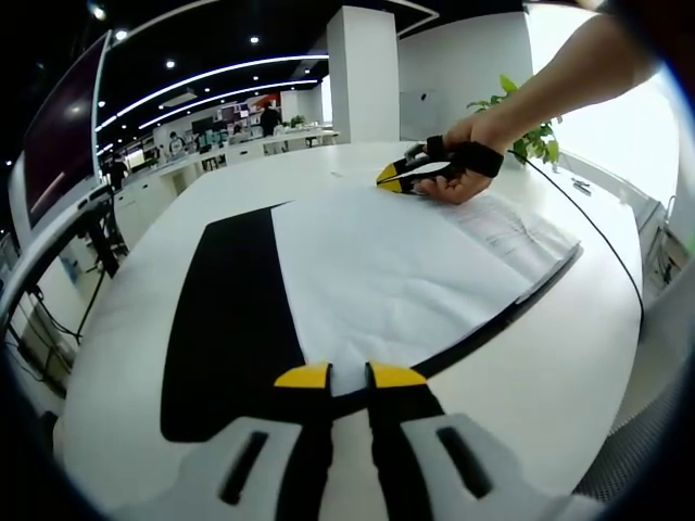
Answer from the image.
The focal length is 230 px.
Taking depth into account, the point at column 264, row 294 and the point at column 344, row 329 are 7.7 cm apart.
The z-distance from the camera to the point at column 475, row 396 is 9.8 cm.
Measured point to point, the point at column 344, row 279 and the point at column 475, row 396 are 13.1 cm apart.
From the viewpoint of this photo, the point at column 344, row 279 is 18.5 cm away.
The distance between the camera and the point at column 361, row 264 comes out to 19.9 cm.
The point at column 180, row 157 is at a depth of 377.8 cm.
